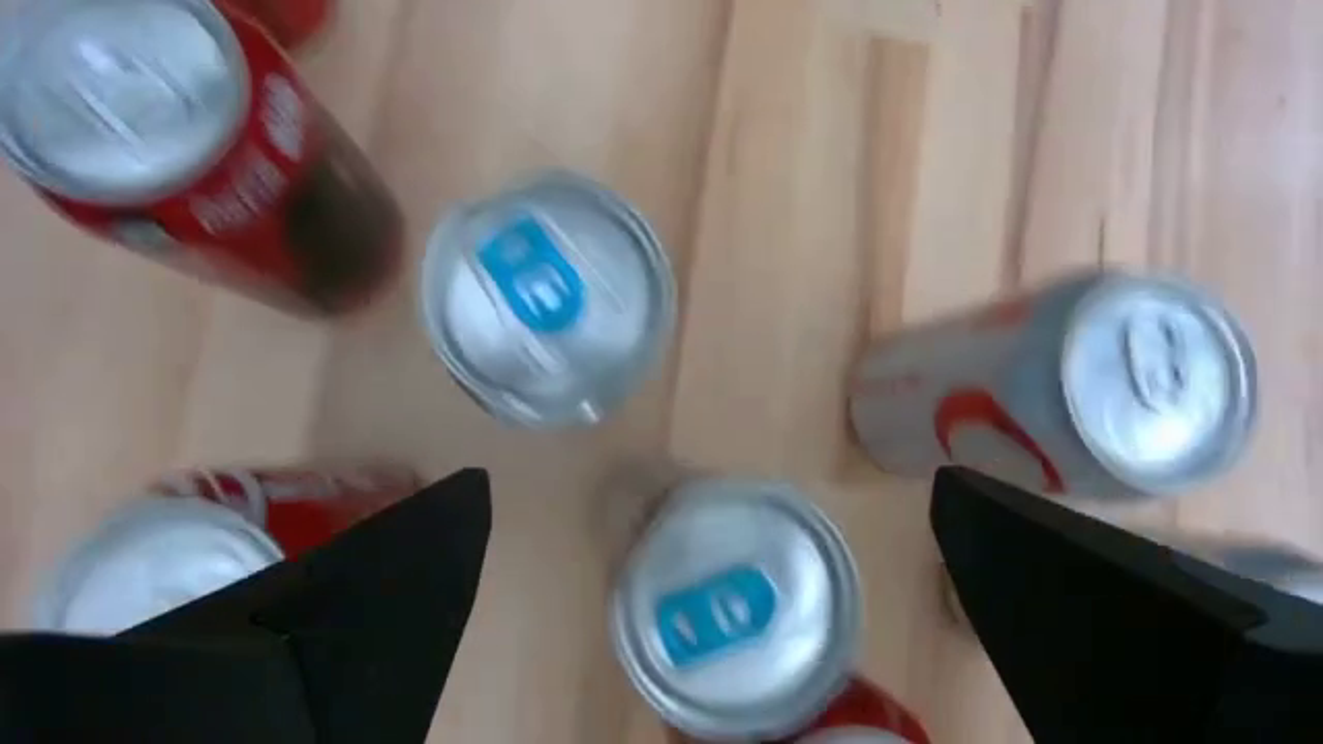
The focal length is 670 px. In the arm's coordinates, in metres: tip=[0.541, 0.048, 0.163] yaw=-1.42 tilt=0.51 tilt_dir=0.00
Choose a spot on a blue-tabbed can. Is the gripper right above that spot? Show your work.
Blue-tabbed can: pixel (734, 606)
Where the gripper would land: (694, 486)
Gap right in the picture: about 0.009 m
Gap up in the picture: about -0.024 m
Picture right, in the arm's axes = (cos(yaw), sin(yaw)) = (cos(-1.42), sin(-1.42)) = (0.150, -0.989)
Picture up, in the arm's axes = (-sin(yaw), cos(yaw)) = (0.989, 0.150)
Move = gap right * picture right + gap up * picture up = 0.009 * (0.150, -0.989) + (-0.024) * (0.989, 0.150) = (-0.022, -0.013) m
Goal = tip + move = (0.541, 0.048) + (-0.022, -0.013) = (0.519, 0.035) m
Distance to move = sqrt((-0.022)^2 + (-0.013)^2) = 0.026 m
Lined up (within 0.02 m)? 0.026 >= 0.02, so no
